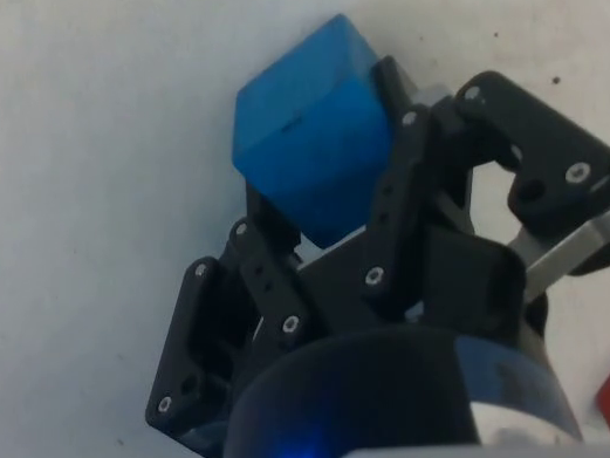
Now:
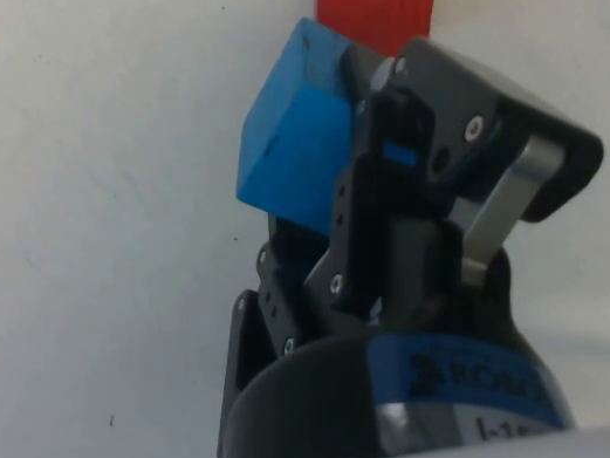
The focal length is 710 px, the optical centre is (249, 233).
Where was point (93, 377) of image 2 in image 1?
out of view
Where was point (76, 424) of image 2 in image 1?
out of view
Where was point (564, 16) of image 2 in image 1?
out of view
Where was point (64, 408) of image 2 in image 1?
out of view
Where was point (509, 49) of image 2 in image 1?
out of view
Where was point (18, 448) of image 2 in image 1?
out of view
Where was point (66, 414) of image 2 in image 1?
out of view
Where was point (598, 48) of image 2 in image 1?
out of view
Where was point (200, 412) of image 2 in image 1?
out of view
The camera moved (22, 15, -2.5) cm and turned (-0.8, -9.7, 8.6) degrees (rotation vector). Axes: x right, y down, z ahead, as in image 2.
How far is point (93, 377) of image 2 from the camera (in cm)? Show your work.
Match in image 1: out of view, so can't triangulate
Depth ≈ 54.1 cm
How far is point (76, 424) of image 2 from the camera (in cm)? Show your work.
Match in image 1: out of view, so can't triangulate
Depth ≈ 57.8 cm
